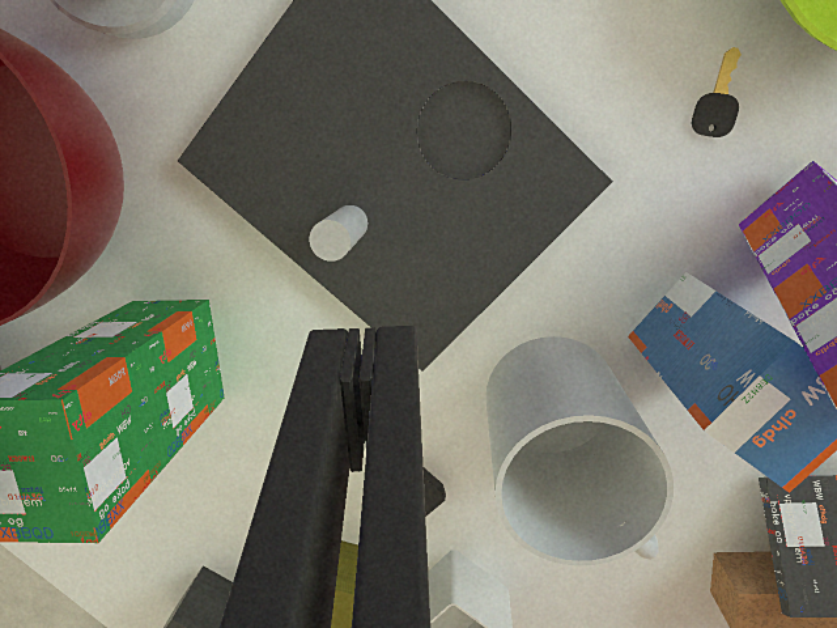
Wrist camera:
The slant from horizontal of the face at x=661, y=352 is 90 deg.
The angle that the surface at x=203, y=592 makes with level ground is 90 deg.
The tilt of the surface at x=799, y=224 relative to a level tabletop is 90 deg.
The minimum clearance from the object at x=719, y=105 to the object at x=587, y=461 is 14 centimeters.
